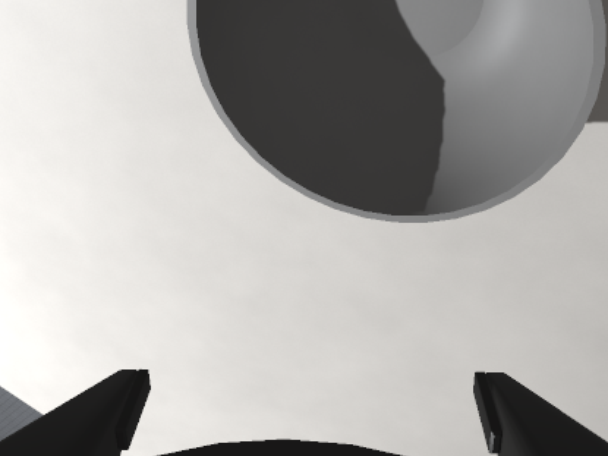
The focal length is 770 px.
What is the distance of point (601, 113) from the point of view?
269 millimetres

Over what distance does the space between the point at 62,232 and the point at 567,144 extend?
0.27 meters

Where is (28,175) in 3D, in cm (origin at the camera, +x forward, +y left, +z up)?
(37.7, 13.4, 2.5)

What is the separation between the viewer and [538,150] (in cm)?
23.9

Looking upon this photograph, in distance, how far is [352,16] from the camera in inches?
10.62

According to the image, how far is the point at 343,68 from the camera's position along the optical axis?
10.98 inches

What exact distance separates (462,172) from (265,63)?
77mm

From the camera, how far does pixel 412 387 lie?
39.6 centimetres

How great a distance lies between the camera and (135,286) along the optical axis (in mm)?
409

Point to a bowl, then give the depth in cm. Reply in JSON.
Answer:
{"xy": [399, 47], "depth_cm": 27.2}

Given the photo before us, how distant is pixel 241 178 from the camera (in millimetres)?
338

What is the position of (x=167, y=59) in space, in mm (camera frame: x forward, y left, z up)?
(309, 54, 67)

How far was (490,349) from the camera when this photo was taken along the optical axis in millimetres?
361

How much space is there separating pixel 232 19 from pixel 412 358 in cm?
20.0
